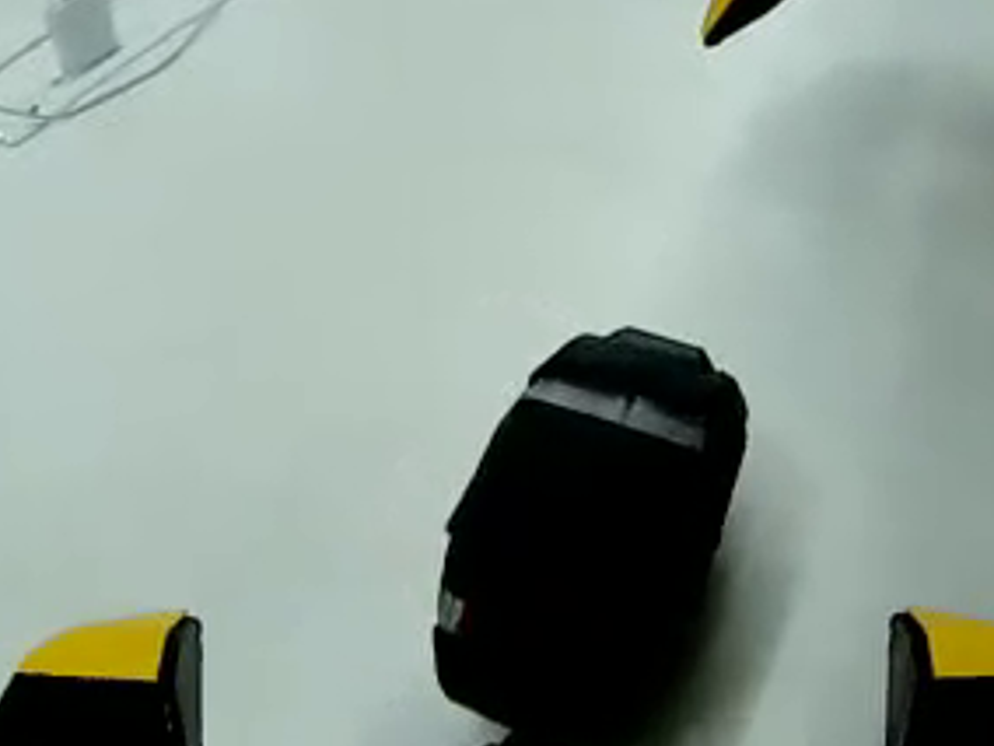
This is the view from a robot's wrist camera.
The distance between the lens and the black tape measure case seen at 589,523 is 0.115 metres.
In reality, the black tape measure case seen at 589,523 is 0.043 metres wide.
